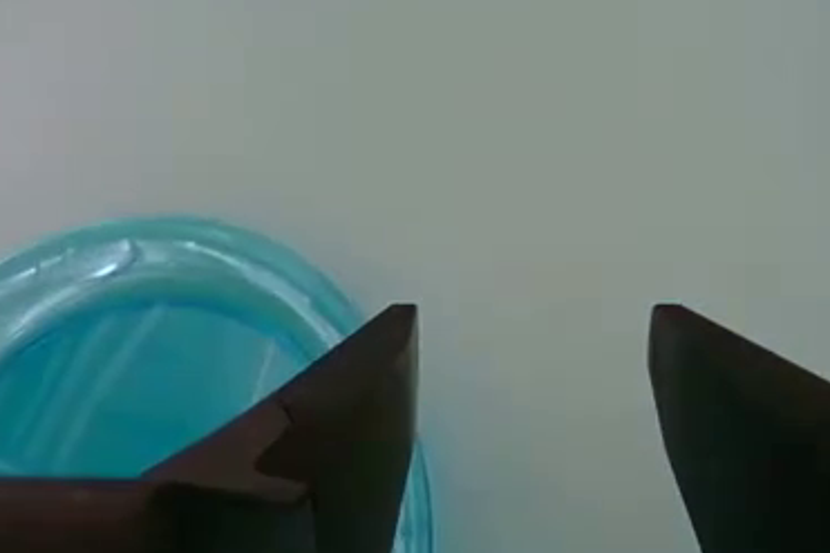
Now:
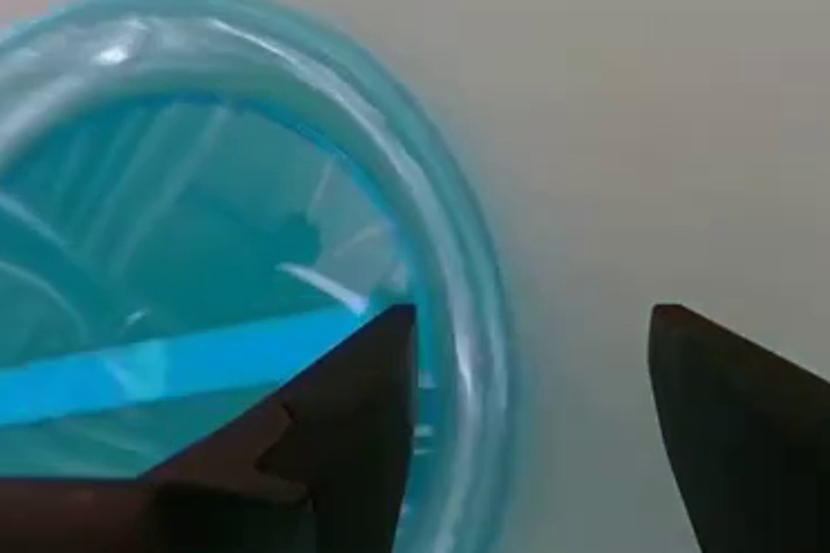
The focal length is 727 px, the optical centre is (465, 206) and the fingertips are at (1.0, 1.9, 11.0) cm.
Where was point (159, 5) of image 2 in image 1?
[142, 227]
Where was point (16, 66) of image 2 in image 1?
[16, 282]
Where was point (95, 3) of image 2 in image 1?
[86, 227]
